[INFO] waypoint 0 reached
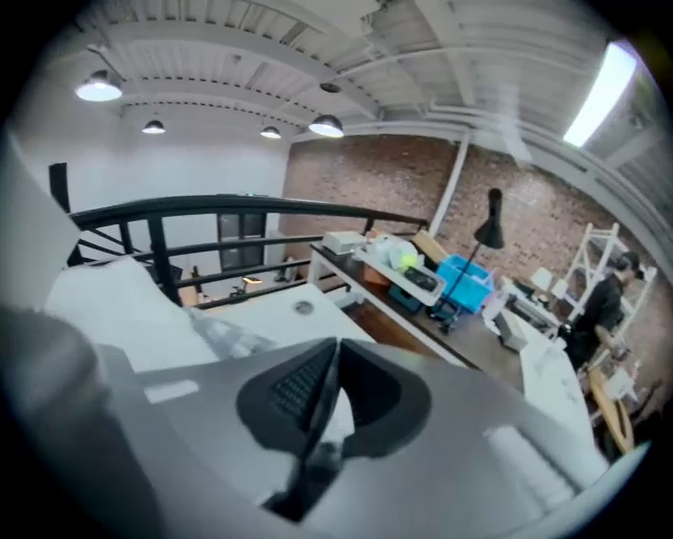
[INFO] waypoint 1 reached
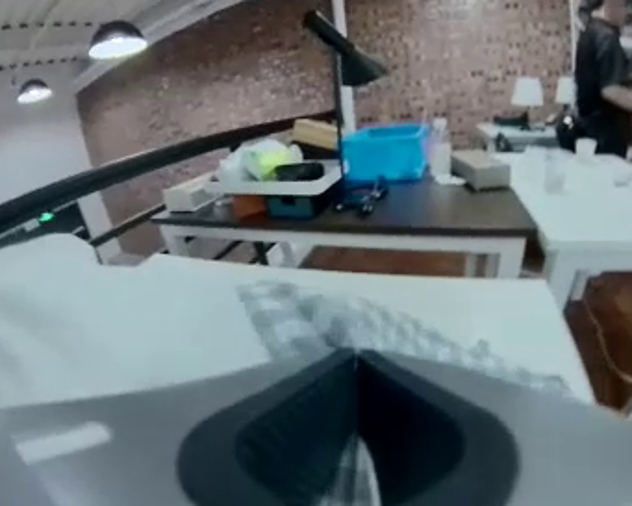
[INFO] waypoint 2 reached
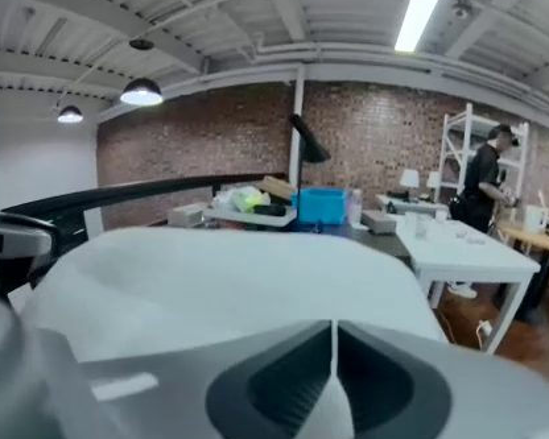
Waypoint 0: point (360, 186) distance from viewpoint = 3.33m
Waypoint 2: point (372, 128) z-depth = 2.43m
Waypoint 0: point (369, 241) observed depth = 0.74m
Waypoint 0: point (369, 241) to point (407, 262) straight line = 0.21m
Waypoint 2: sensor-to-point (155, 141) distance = 4.01m
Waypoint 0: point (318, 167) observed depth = 4.31m
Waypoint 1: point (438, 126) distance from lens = 0.79m
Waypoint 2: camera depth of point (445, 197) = 2.14m
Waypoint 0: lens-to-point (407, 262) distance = 0.60m
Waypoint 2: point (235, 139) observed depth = 3.28m
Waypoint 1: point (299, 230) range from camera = 0.72m
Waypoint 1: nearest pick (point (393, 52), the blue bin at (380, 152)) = the blue bin at (380, 152)
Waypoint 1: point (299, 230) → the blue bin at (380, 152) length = 0.40m
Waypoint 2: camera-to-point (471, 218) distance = 1.12m
